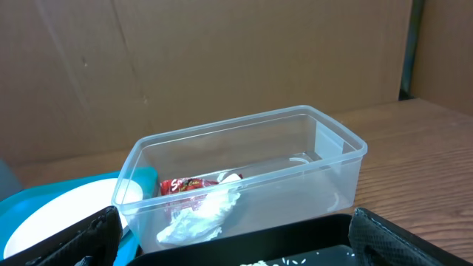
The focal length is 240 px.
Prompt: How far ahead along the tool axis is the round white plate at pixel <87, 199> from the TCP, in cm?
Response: 26.0cm.

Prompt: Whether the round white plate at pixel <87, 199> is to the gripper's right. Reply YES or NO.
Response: NO.

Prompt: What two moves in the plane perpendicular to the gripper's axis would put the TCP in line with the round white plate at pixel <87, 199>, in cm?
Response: Left by 26.2cm; down by 21.2cm.

